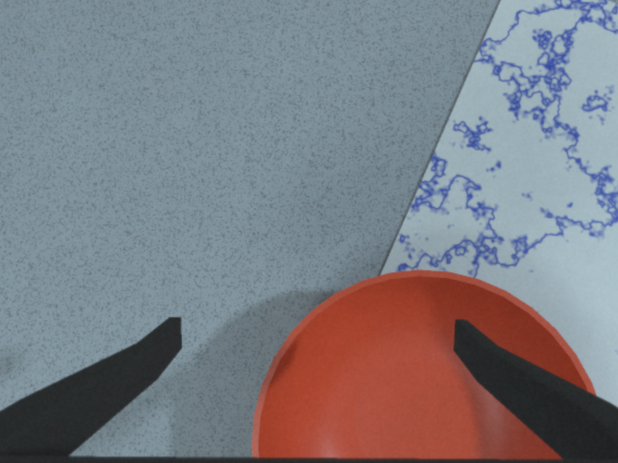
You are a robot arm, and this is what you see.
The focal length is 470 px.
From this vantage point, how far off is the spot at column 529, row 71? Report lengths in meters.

Somewhere near 0.268 metres.

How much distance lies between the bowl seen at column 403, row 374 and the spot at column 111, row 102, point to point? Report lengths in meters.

It's about 0.234 metres.

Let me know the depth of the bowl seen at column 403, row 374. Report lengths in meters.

The camera is 0.247 metres from the bowl seen at column 403, row 374.

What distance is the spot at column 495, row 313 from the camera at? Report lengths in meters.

I'd say 0.222 metres.

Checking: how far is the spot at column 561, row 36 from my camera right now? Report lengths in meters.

About 0.269 metres from the camera.

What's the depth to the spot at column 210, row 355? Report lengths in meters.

The spot at column 210, row 355 sits about 0.263 metres away.

